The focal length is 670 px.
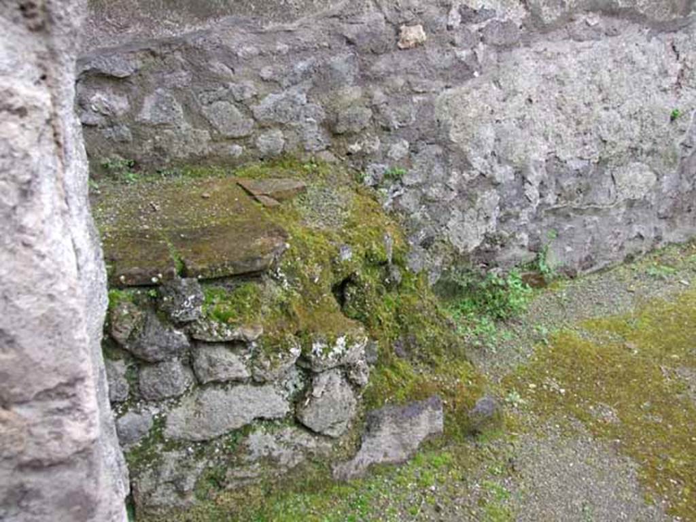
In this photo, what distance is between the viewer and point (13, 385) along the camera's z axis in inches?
33.3

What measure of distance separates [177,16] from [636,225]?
8.09 feet

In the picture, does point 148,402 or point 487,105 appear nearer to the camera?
point 148,402

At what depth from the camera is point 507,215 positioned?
3.09m

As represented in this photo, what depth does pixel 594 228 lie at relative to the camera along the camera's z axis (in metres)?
3.33

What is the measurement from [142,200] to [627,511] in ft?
5.84

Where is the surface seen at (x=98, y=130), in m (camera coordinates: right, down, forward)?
(-0.85, -0.45, 2.30)

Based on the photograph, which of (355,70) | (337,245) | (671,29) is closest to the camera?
(337,245)

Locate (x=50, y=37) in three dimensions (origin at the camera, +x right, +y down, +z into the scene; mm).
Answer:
(-365, -274, 825)

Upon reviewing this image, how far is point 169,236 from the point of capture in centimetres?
191

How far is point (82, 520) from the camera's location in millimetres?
946

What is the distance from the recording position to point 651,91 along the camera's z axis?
323cm

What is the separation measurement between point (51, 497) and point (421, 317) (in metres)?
1.59

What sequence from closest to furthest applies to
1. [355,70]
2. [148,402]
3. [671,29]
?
[148,402] → [355,70] → [671,29]

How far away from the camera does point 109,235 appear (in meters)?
1.88

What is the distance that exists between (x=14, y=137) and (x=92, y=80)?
157 centimetres

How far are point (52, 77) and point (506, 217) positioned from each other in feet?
8.23

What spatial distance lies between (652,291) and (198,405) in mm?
2383

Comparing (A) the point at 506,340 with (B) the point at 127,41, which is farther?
(A) the point at 506,340

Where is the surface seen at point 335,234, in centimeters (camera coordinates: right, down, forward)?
(-4, -9, 221)

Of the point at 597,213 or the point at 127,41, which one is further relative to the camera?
the point at 597,213

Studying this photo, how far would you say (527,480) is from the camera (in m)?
2.11

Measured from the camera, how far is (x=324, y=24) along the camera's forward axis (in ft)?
8.20
